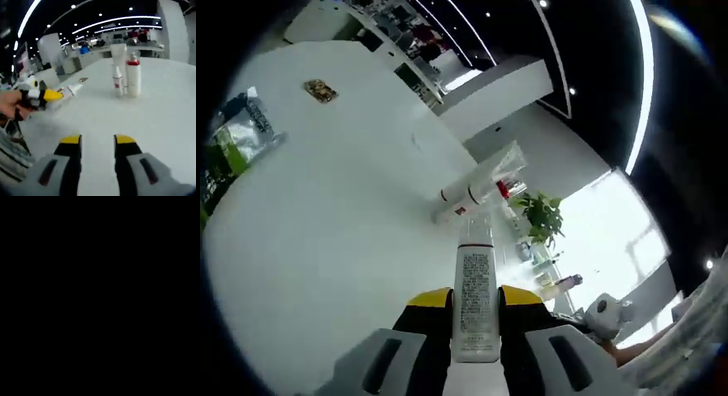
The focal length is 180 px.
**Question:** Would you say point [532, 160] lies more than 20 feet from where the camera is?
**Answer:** No.

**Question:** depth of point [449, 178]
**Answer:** 1.6 feet.

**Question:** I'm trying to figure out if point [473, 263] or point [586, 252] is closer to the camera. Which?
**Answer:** Point [473, 263].

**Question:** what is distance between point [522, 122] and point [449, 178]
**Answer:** 10.7 feet.

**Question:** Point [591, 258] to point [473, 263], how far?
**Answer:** 8.1 feet.

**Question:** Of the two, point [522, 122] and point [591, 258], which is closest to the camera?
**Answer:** Point [591, 258].

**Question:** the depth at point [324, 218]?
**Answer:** 0.4 feet.

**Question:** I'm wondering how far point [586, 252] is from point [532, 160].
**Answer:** 5.5 feet.

